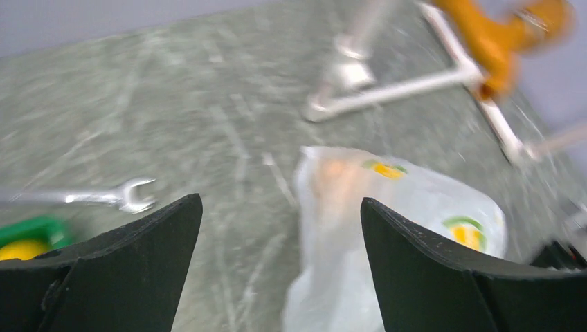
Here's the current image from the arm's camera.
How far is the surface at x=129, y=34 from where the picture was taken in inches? About 19 inches
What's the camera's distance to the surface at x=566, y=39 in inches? About 24 inches
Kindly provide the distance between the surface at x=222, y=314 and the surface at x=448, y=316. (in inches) About 14 inches
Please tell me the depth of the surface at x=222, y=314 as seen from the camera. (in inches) About 15 inches
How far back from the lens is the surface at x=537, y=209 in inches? About 22 inches
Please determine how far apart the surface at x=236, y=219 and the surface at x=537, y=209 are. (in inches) About 22 inches
